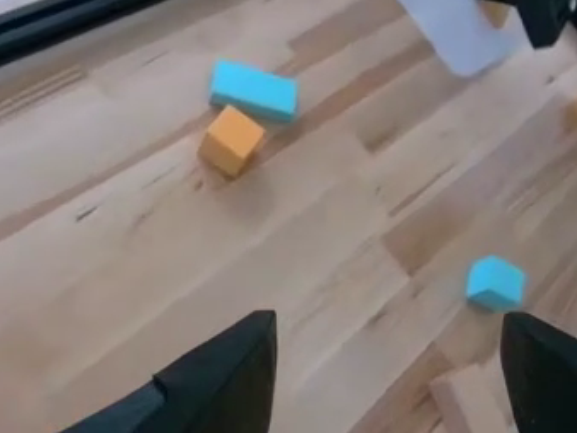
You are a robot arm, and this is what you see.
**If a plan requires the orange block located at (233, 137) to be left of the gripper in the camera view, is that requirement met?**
Yes

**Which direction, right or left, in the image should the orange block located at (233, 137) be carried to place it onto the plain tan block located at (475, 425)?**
Right

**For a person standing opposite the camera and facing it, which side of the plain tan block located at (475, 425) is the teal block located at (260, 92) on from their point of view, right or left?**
Right

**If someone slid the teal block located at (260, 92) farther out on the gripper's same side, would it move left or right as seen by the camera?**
Left

